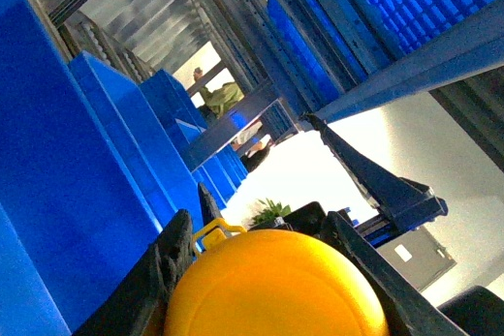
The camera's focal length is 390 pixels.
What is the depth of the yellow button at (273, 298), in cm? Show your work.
Actual span ≈ 3.6 cm
Edges: (171, 298), (377, 298)
Span in the image = 377 - 171 = 206 px
Depth = focal length × actual span / span in the image = 390 × 3.6 / 206 = 6.8 cm
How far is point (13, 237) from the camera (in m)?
0.42
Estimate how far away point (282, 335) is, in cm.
6.2
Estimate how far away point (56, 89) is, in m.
0.44
